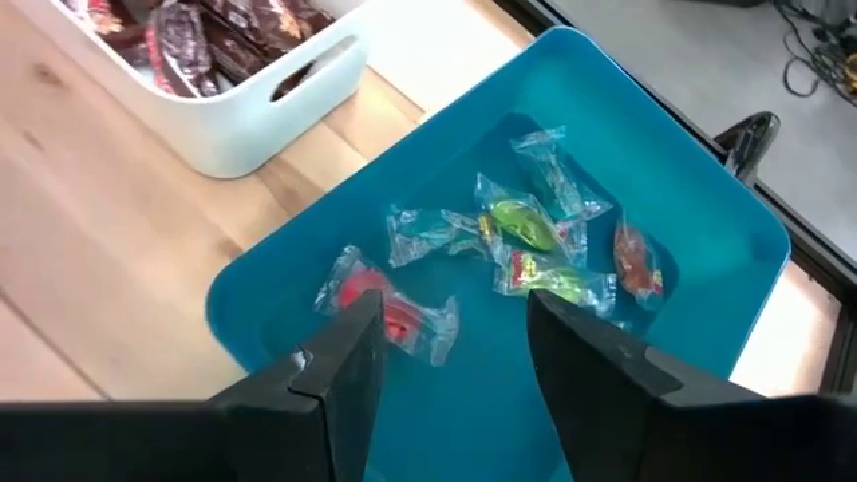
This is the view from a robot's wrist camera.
Q: Should the robot shift its gripper right or left to make more space between the gripper and the white bin seen at <228, 129>?
A: Right
Q: To get to the white bin seen at <228, 129>, must the blue bin seen at <462, 427> move right or left in the picture?
A: Left
Q: which way does the white bin seen at <228, 129> move in the image to get to the blue bin seen at <462, 427>, up or down?
A: Down
